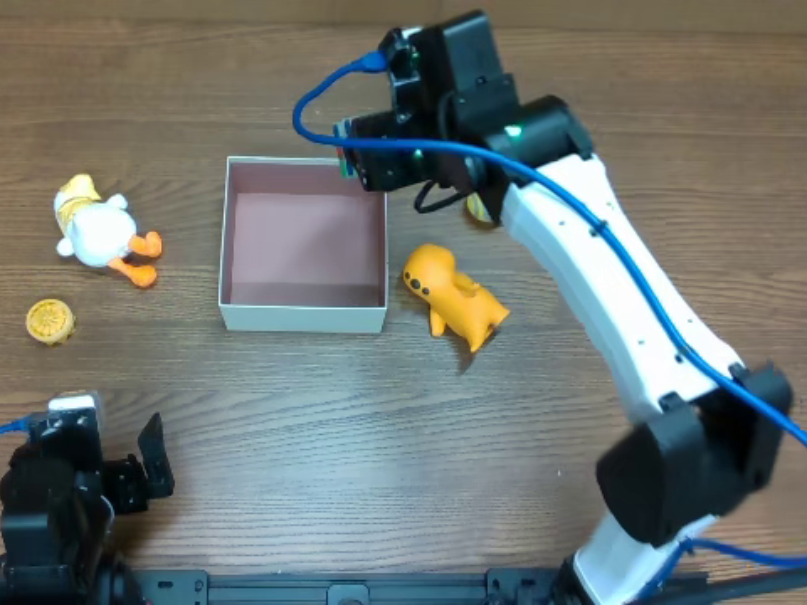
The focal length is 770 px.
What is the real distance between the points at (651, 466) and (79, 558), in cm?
44.9
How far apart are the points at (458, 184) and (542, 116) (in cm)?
7.5
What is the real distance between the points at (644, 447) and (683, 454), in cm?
2.4
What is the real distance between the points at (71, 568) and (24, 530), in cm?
5.3
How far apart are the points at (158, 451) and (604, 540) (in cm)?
40.4
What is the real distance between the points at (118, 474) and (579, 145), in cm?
48.9
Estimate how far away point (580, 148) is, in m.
0.520
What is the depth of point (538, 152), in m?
0.520
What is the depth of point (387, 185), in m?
0.688
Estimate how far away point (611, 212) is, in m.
0.501
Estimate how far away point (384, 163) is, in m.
0.682
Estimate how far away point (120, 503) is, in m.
0.724
